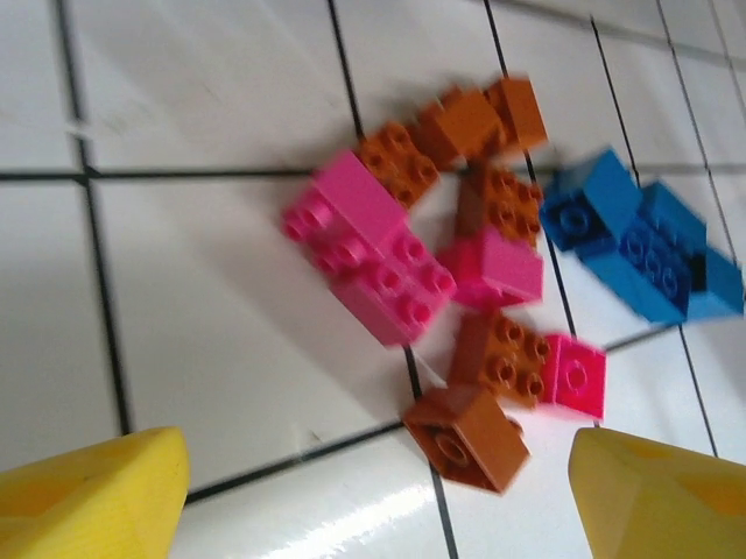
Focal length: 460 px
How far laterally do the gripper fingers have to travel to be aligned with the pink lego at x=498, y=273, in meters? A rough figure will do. 0.05 meters right.
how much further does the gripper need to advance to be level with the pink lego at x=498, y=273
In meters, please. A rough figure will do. Roughly 0.09 meters.
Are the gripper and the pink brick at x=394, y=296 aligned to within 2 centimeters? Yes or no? Yes.
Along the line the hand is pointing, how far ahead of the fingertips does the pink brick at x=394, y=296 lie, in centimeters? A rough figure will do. Roughly 7 centimeters.
